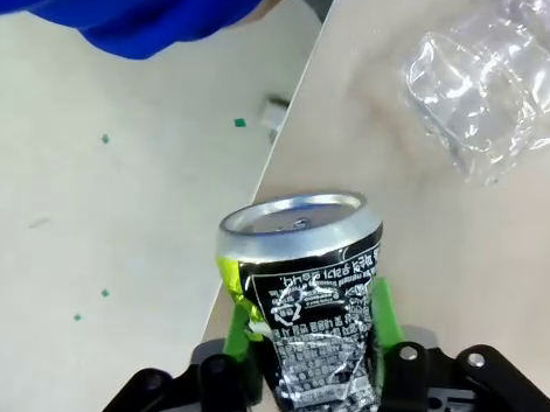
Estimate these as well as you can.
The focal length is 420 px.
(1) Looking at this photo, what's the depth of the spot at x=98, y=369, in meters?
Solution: 1.200 m
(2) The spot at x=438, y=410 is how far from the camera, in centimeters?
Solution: 9.3 cm
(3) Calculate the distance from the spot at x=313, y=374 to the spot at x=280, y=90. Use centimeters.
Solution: 93.2 cm
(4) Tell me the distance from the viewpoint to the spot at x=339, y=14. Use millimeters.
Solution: 133 mm
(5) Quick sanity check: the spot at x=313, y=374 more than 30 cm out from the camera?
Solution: no
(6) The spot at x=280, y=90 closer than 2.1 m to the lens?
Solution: yes
